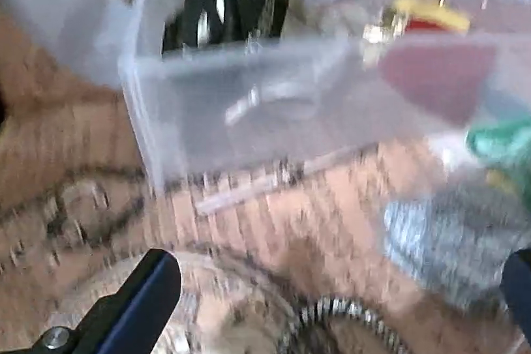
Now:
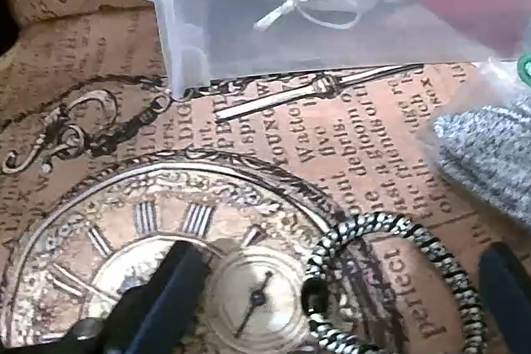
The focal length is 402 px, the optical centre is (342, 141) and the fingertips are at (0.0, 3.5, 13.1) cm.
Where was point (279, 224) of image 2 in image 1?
[253, 308]
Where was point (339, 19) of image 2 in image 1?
[300, 110]
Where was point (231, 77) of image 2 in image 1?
[205, 170]
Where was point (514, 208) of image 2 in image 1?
[447, 294]
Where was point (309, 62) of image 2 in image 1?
[274, 151]
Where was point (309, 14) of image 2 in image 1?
[272, 109]
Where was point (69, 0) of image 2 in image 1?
[53, 86]
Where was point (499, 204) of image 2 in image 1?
[435, 290]
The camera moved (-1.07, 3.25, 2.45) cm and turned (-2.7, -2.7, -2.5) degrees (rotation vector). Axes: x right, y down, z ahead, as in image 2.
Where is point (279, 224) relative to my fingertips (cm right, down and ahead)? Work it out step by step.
Same point in image 1: (253, 308)
Lens distortion: too large to triangulate
Depth by eye ≈ 13.3 cm
Right of the camera = (x − centre x) × depth / focal length = (279 − 342) × 13.3 / 402 = -2.1 cm
Down from the camera = (y − centre y) × depth / focal length = (224 − 141) × 13.3 / 402 = 2.7 cm
From the fingertips = (right, down, depth) − fingertips = (-2.1, 2.7, 13.3) − (0.0, 3.5, 13.1) = (-2.1, -0.8, 0.2) cm
Between the fingers? maybe
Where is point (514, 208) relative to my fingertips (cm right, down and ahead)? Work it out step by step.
Same point in image 1: (447, 294)
Lens distortion: too large to triangulate
Depth by eye ≈ 12.4 cm
Right of the camera ≈ 5.7 cm
Down from the camera ≈ 2.2 cm
From the fingertips = (right, down, depth) − fingertips = (5.7, 2.2, 12.4) − (0.0, 3.5, 13.1) = (5.7, -1.3, -0.7) cm
Between the fingers? no
